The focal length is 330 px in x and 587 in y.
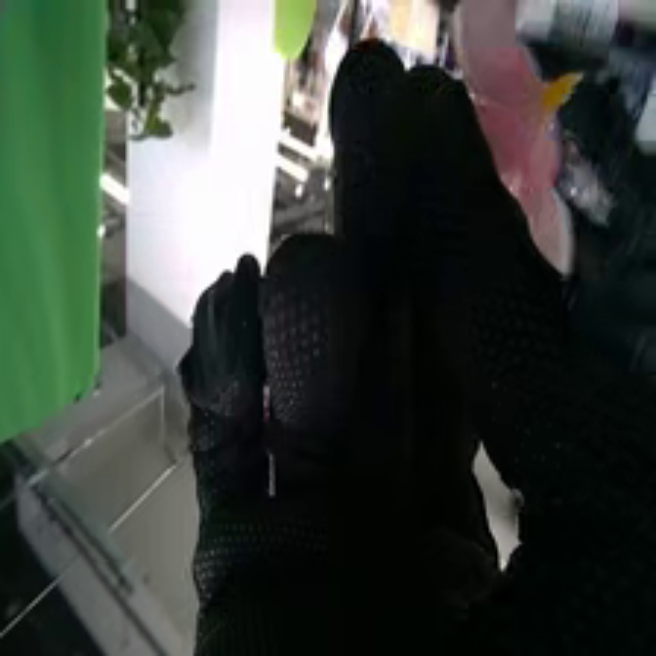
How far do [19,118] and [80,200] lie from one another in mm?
228

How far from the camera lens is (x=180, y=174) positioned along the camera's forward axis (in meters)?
2.879

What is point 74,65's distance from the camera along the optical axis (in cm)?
110.0

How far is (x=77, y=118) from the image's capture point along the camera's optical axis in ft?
3.760

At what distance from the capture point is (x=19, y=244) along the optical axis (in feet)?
3.511

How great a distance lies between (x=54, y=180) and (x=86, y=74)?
23.2 cm

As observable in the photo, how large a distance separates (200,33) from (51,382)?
78.39 inches

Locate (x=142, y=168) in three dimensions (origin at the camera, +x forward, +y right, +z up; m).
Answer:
(2.913, -1.676, 0.785)

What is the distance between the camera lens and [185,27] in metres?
2.630

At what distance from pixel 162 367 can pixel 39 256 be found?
231.2 centimetres

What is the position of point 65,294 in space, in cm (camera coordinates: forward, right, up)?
(123.6, -100.0, 6.7)

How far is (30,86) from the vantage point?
1.018m

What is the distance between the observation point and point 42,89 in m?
1.042

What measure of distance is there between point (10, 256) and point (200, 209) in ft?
6.350

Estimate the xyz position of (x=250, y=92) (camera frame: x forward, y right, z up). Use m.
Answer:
(2.692, -0.659, 1.072)

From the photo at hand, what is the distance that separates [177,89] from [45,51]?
1850 mm

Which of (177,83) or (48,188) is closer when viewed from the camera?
(48,188)

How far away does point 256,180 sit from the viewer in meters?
2.849

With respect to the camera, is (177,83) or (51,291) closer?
(51,291)

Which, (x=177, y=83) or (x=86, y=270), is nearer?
(x=86, y=270)

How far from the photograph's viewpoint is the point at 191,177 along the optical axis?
9.431 ft
